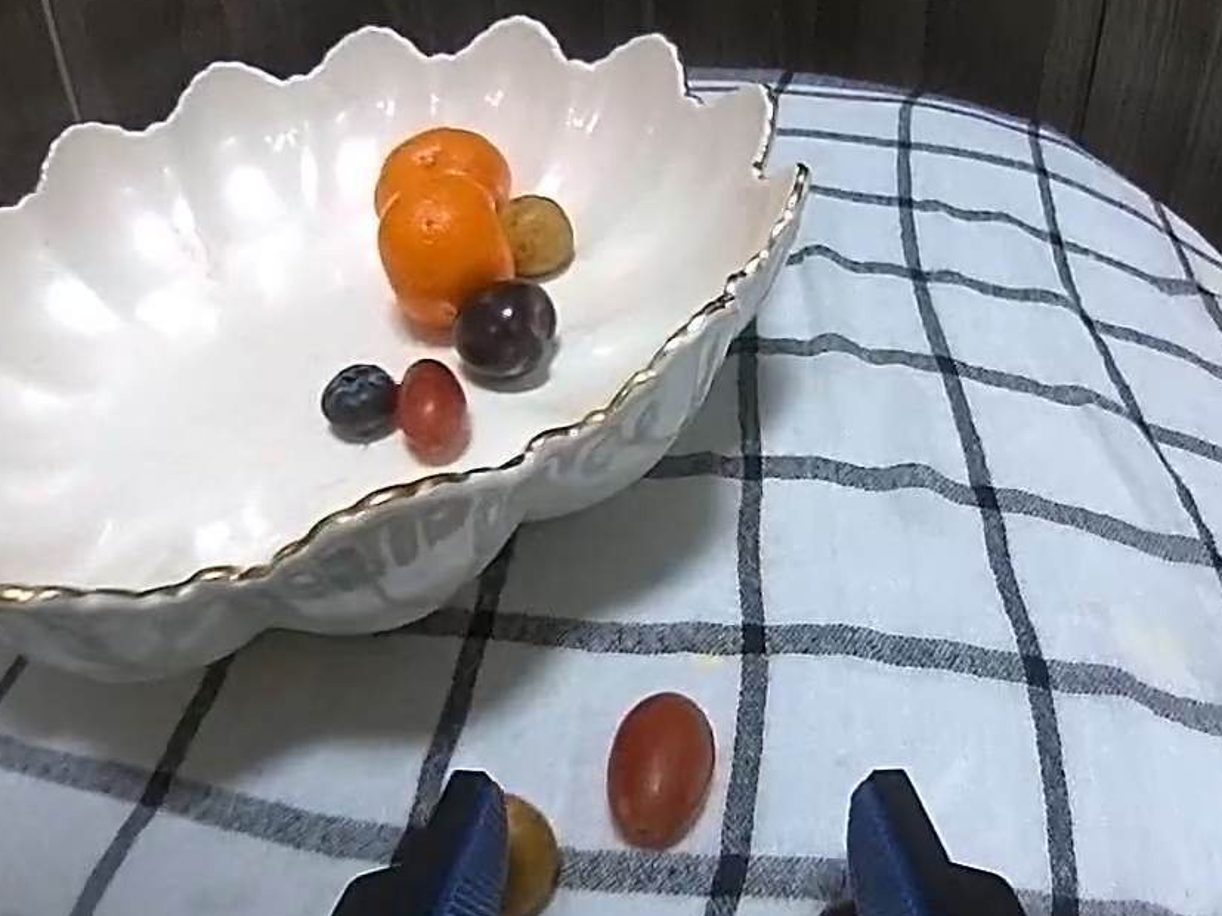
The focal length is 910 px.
[request] To move the cloth @ (1004, 519) away from the middle of the image, do I slide it left or right?
[reply] right
[request] Suppose a robot must pull the cloth @ (1004, 519), not push it, so it lines up with the image centre. Which side of the cloth @ (1004, 519) should the gripper hold, left or right?
[reply] left
